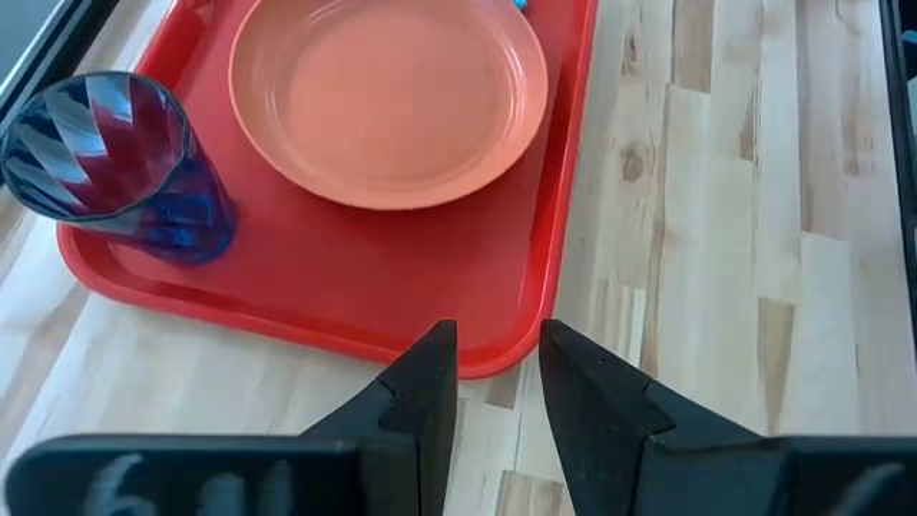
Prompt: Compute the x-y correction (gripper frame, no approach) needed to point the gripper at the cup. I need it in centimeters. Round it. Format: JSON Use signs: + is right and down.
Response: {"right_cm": -23, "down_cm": -1}

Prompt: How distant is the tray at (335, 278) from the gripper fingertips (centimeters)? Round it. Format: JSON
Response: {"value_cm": 26}

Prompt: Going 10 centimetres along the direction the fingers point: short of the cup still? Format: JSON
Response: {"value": true}

